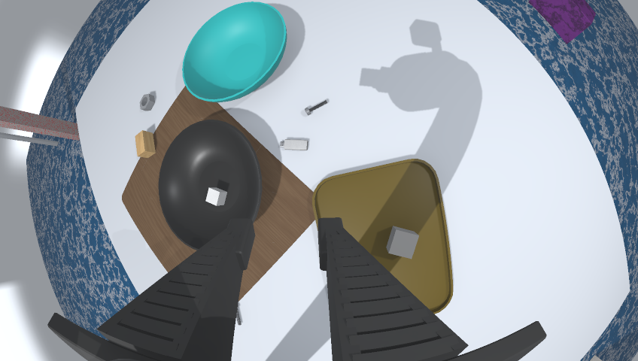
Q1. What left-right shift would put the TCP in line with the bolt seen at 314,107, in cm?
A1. Right by 1.7 cm

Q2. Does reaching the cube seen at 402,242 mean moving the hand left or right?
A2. Right

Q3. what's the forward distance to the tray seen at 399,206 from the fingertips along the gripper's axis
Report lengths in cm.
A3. Approximately 17.9 cm

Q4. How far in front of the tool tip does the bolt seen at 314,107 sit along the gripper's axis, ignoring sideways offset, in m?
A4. Approximately 0.266 m

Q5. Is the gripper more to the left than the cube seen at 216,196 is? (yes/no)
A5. No

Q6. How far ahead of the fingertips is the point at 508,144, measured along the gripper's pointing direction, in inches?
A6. Approximately 7.5 in

